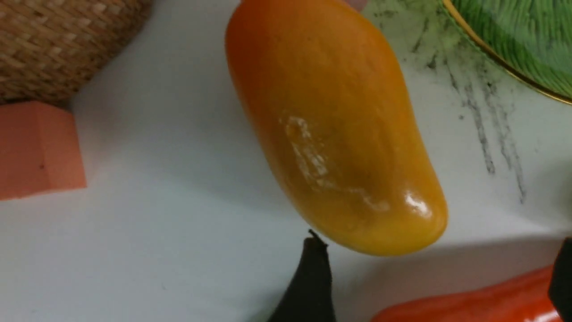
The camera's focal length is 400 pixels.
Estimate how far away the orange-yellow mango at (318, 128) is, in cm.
15.2
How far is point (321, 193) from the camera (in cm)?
14.5
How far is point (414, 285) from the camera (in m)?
0.208
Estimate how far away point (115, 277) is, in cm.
18.5
